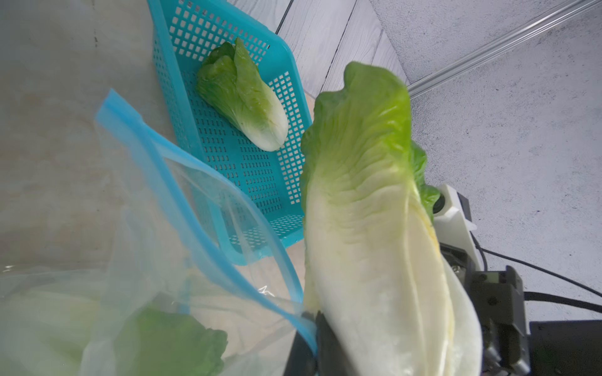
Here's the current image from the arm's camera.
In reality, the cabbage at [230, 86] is 8.5 centimetres wide.
